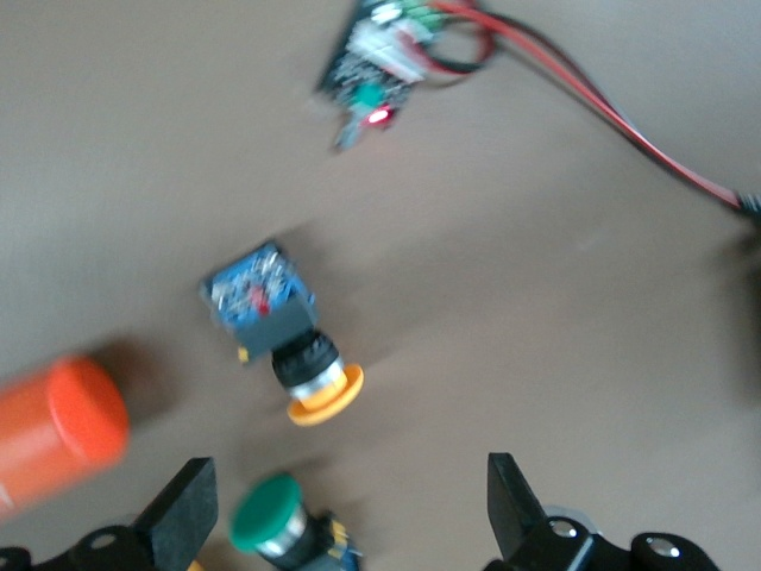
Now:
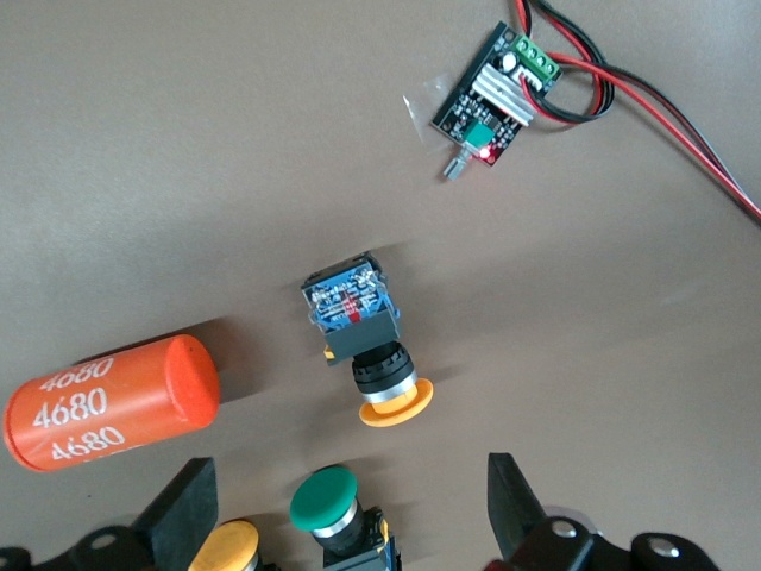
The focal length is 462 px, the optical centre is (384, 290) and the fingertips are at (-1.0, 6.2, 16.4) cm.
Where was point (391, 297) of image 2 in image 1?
[303, 282]
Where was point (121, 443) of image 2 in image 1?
[8, 503]
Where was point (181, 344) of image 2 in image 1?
[66, 369]
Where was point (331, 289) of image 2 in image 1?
[232, 282]
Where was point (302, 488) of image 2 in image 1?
[241, 505]
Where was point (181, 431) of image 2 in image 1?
[82, 473]
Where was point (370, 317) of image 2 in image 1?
[281, 306]
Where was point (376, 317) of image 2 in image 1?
[287, 304]
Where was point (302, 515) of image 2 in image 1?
[244, 534]
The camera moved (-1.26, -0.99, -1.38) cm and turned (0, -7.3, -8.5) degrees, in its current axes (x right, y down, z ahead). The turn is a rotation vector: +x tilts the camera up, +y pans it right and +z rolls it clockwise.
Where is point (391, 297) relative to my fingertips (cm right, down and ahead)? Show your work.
Same point in image 1: (303, 282)
Lens distortion: small
Corrected for the turn = (303, 282) rotated by (0, 7.3, 8.5) degrees = (364, 275)
Disparity in x = 364 − 391 = -27 px
Pixels from centre = 364 − 384 = -20 px
Depth = (focal length × move right − pixels from centre × move ahead) ÷ disparity = (462 × (-1.26) − (-20) × (-1.38)) ÷ (-27) = (-582.12 − 27.6) ÷ (-27) = -609.72 ÷ (-27) = 22.6 cm
Right of the camera = (x − centre x) × depth ÷ focal length = (391 − 384) × 22.6 ÷ 462 = 0.3 cm
Down from the camera = (y − centre y) × depth ÷ focal length = (297 − 290) × 22.6 ÷ 462 = 0.3 cm
Offset = (right, down, depth) − fingertips = (0.3, 0.3, 22.6) − (-1.0, 6.2, 16.4) = (1.3, -5.9, 6.2) cm
Between the fingers? no
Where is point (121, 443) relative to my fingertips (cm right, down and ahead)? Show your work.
Same point in image 1: (8, 503)
Lens distortion: small
Corrected for the turn = (8, 503) rotated by (0, 7.3, 8.5) degrees = (73, 435)
Disparity in x = 73 − 121 = -48 px
Pixels from centre = 73 − 384 = -311 px
Depth = (focal length × move right − pixels from centre × move ahead) ÷ disparity = (462 × (-1.26) − (-311) × (-1.38)) ÷ (-48) = (-582.12 − 429.18) ÷ (-48) = -1011.3 ÷ (-48) = 21.1 cm
Right of the camera ≈ -12.2 cm
Down from the camera ≈ 7.0 cm
Offset = (right, down, depth) − fingertips = (-12.2, 7.0, 21.1) − (-1.0, 6.2, 16.4) = (-11.2, 0.8, 4.7) cm
Between the fingers? no
